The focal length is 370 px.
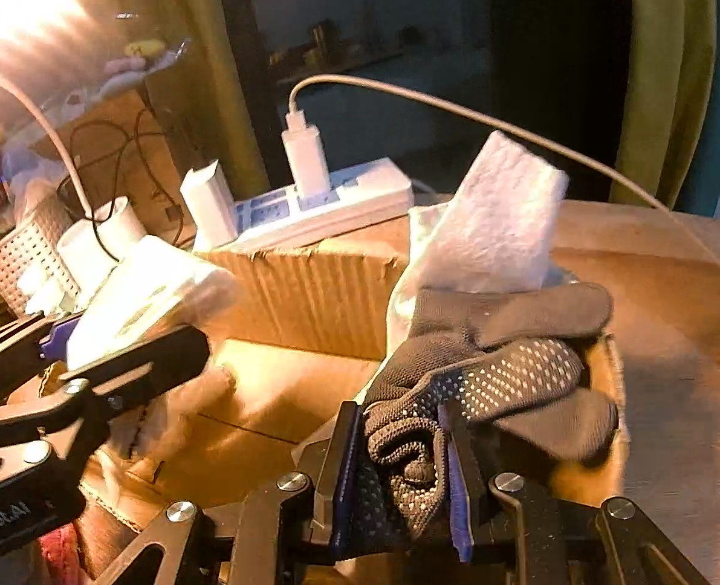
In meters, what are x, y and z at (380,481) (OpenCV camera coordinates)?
(0.005, 0.056, 0.101)

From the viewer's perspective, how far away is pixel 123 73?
29.2 centimetres

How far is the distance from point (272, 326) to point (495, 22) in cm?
64.7

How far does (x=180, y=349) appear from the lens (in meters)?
0.108

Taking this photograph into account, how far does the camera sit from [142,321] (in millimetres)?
107

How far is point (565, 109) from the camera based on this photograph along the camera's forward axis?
57.9cm

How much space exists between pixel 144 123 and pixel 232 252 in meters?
0.226

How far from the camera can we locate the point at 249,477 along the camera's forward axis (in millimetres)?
161

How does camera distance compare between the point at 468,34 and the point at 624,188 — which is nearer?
the point at 468,34

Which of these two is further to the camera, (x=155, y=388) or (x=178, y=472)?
(x=178, y=472)

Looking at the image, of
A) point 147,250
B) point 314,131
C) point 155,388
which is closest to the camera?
point 155,388

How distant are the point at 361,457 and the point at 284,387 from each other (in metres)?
0.104

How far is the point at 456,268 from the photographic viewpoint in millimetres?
134

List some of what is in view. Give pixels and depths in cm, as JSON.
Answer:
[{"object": "shared cardboard box", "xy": [306, 294], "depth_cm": 18.3}]

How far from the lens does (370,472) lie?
0.100m

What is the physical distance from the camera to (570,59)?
51.1cm

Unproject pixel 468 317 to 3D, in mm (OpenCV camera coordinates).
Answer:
(41, 9, 137)

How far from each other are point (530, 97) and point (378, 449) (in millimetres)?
703
